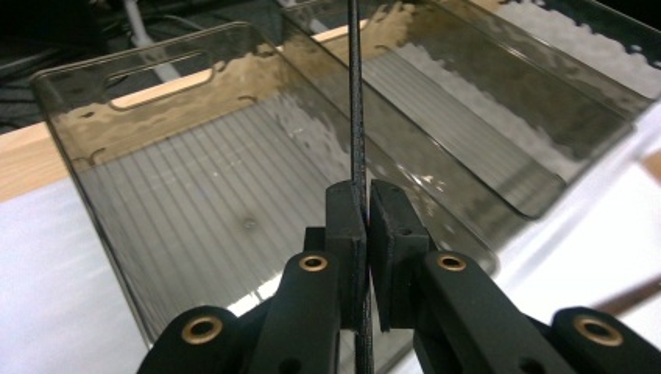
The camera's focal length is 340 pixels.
Prompt: Which is closer to where the photo was taken from, pixel (x=117, y=184) or pixel (x=89, y=338)?
Response: Pixel (x=89, y=338) sits closer.

Prompt: Which is closer to where the photo was taken from, pixel (x=512, y=259) or pixel (x=111, y=38)?
Response: Pixel (x=512, y=259) sits closer.

Prompt: Which is closer to where the photo was taken from, pixel (x=111, y=165) or pixel (x=448, y=256)?
Response: Pixel (x=448, y=256) sits closer.

Prompt: In this picture, how far from the camera is pixel (x=551, y=222) (cm)?
Response: About 28.8cm.

